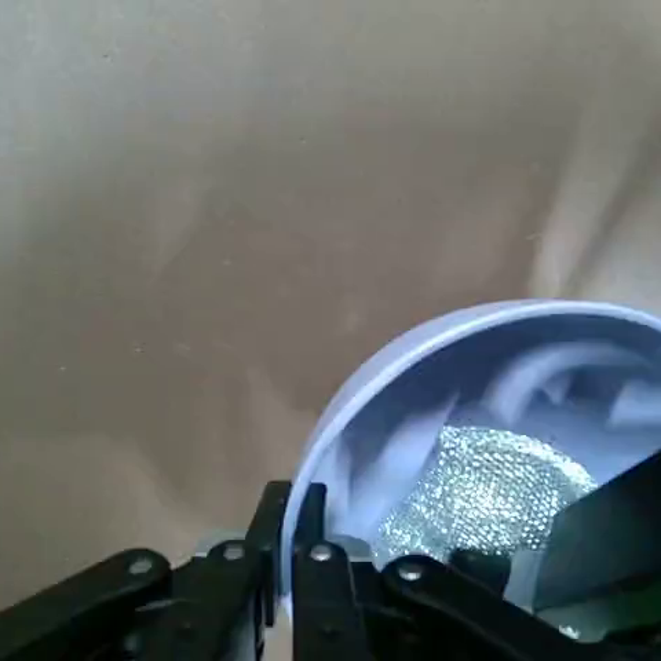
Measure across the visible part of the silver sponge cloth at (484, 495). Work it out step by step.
Real span ≈ 4.2 cm
Endpoints: (483, 553), (486, 428)
Span in pixels = √((486 - 483)² + (553 - 428)²) = 125 px
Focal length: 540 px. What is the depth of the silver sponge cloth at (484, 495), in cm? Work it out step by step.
Distance from the camera = focal length × real span / span in pixels = 540 × 4.2 / 125 = 18.1 cm
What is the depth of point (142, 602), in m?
0.096
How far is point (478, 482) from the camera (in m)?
0.172
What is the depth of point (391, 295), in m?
0.180
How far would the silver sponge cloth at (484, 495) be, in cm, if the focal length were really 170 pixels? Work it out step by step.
Distance from the camera = focal length × real span / span in pixels = 170 × 4.2 / 125 = 5.7 cm
